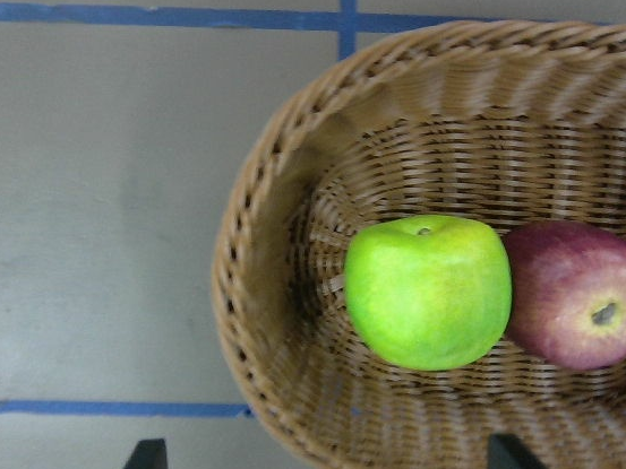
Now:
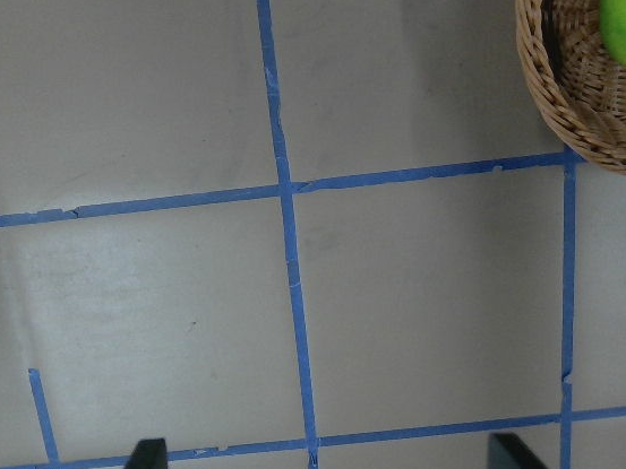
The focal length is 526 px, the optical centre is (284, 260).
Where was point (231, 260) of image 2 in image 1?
out of view
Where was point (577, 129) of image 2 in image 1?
[291, 433]
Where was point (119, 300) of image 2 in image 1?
out of view
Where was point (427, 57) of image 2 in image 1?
[155, 273]
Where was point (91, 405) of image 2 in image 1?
out of view
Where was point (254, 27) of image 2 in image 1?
out of view
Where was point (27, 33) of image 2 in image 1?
out of view
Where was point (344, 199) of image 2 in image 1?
[45, 427]
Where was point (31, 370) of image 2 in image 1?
out of view
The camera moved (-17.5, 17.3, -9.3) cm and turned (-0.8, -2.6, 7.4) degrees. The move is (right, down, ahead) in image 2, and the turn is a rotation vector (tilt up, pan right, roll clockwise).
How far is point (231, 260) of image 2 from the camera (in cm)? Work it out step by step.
Same point in image 1: out of view, so can't triangulate
Estimated depth ~ 45.2 cm
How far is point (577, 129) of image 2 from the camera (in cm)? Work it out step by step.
Same point in image 1: (291, 433)
Lens distortion: small
Corrected for the turn = (291, 433) rotated by (0.8, 2.6, -7.4) degrees = (336, 421)
Disparity in y = 421 - 129 = 292 px
Pixels from centre = 421 - 260 = 161 px
Depth = (focal length * move down - pixels from centre * move ahead) / disparity = (526 * 17.3 - 161 * (-9.3)) / 292 = (9099.8 - (-1497.3)) / 292 = 10597.1 / 292 = 36.3 cm
